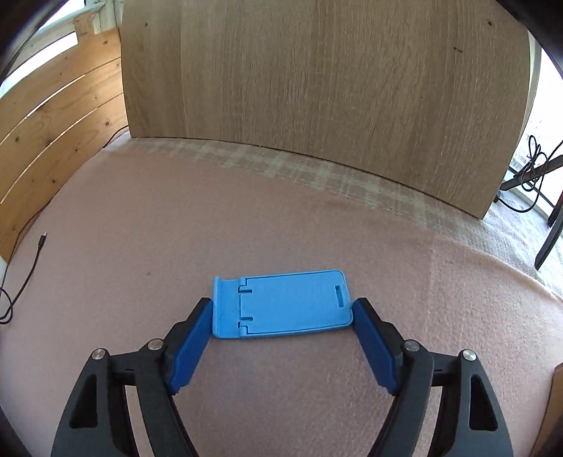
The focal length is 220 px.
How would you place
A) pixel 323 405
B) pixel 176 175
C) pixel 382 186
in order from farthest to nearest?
1. pixel 176 175
2. pixel 382 186
3. pixel 323 405

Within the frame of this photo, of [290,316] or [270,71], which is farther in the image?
[270,71]

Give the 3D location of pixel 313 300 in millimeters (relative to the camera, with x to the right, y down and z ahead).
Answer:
(18, 32, 120)

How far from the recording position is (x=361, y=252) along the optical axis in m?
0.143

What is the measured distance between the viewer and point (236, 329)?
0.367 ft

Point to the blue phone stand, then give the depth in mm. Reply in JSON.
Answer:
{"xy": [282, 304], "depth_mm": 119}

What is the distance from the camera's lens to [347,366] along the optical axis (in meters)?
0.101

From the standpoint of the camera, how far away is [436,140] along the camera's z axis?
0.142 metres

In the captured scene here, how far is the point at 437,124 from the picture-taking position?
0.132 m

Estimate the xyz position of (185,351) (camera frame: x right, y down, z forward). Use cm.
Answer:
(-3.8, 4.3, 7.3)

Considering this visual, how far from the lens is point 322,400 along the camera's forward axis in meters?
0.091

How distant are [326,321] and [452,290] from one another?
10.0 centimetres

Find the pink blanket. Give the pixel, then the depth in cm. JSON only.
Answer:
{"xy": [282, 404], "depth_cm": 9.0}

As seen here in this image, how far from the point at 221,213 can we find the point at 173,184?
7.8 centimetres

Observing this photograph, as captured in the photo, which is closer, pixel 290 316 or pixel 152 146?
pixel 290 316

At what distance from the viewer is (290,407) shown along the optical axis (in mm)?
89

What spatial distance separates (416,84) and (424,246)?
13.8cm

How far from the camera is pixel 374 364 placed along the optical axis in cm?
7.6

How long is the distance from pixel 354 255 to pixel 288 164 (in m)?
0.116
